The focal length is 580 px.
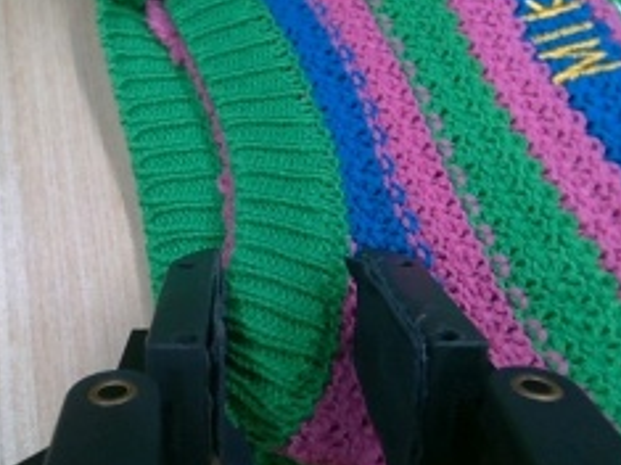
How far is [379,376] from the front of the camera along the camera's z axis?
0.268ft

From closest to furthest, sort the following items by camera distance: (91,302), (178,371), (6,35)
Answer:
(178,371)
(91,302)
(6,35)

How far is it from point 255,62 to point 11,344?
0.244 ft

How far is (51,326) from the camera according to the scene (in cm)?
10.8

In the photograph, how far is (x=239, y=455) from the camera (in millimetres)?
87

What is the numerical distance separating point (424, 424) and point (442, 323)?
1.2 centimetres

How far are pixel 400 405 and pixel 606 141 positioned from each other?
6.9 centimetres

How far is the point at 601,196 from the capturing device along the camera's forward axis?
0.106m

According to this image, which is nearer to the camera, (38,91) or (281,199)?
(281,199)

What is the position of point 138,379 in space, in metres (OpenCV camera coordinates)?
(-0.020, 0.017, 0.065)

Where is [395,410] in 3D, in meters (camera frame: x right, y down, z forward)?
(0.011, 0.023, 0.076)

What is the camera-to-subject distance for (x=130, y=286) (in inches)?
4.49

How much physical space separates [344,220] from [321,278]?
1.2cm

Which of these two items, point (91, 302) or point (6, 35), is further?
point (6, 35)

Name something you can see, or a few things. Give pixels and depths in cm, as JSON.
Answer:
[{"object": "ribbed hem", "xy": [255, 149], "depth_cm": 10.5}]

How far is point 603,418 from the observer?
64 millimetres

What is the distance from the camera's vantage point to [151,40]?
127 mm

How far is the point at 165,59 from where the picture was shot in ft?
0.405
